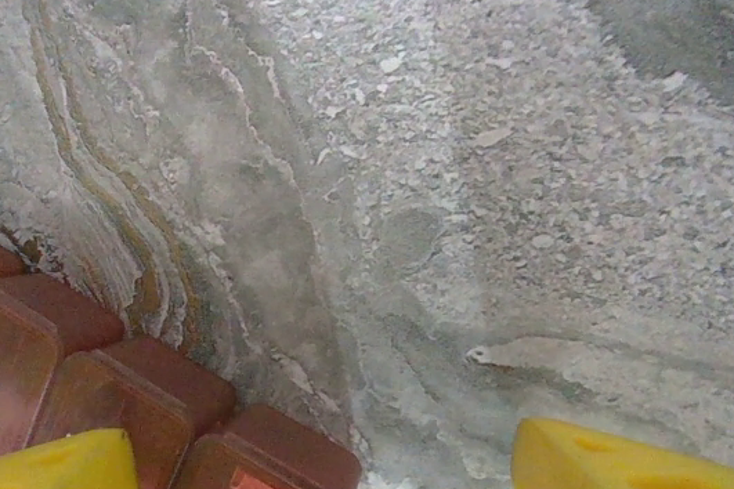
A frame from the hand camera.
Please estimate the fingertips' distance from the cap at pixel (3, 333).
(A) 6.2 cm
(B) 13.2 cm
(A) 6.2 cm
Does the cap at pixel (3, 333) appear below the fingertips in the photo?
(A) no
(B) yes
(A) no
